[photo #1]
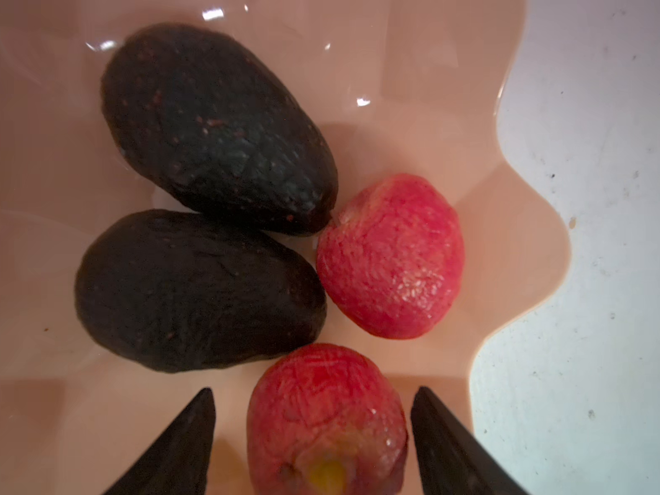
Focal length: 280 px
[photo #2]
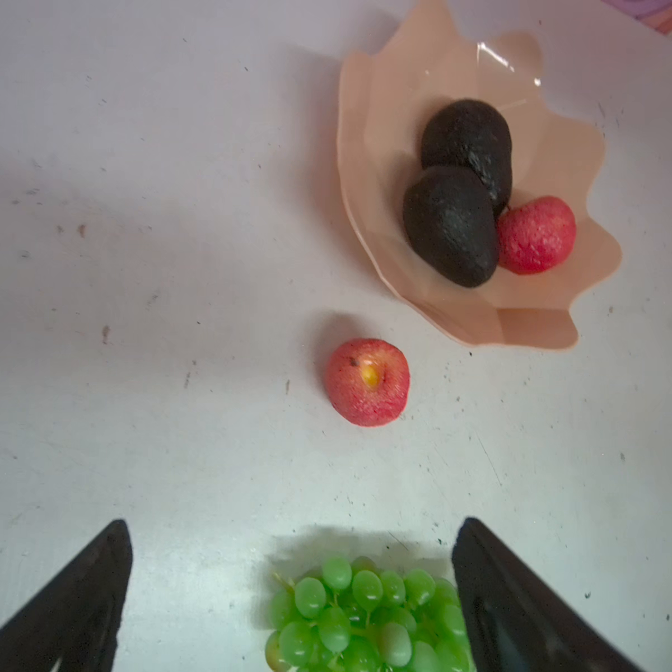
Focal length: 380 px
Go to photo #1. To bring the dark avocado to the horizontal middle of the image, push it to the right.
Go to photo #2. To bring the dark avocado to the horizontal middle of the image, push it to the left.
